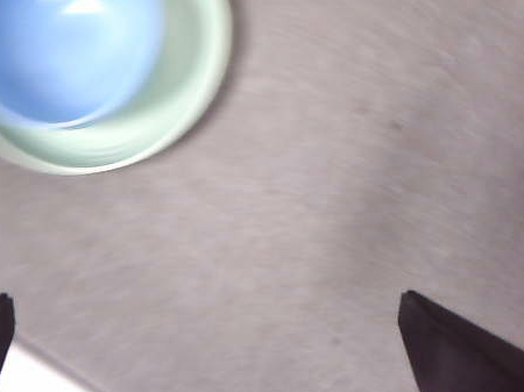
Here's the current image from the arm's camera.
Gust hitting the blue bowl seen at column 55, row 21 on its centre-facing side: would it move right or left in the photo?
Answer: left
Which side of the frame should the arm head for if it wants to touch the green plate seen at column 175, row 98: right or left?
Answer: left
